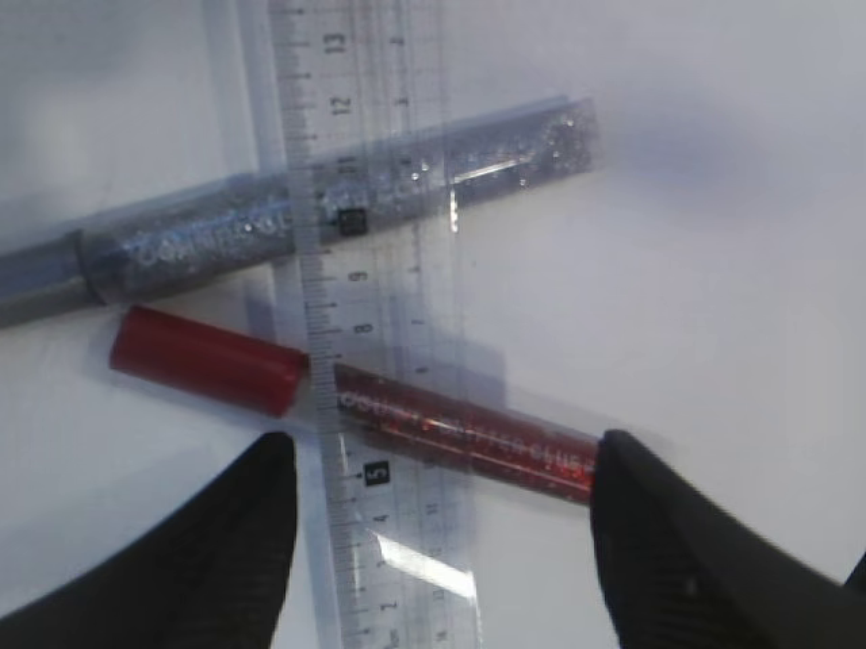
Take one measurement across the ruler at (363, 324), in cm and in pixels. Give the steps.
True span ≈ 3.2 cm
Edges: (307, 328), (460, 318)
Span in pixels = sqrt((460 - 307)^2 + (328 - 318)^2) = 153 px
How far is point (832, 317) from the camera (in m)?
0.16
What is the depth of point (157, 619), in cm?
6.6
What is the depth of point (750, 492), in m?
0.17
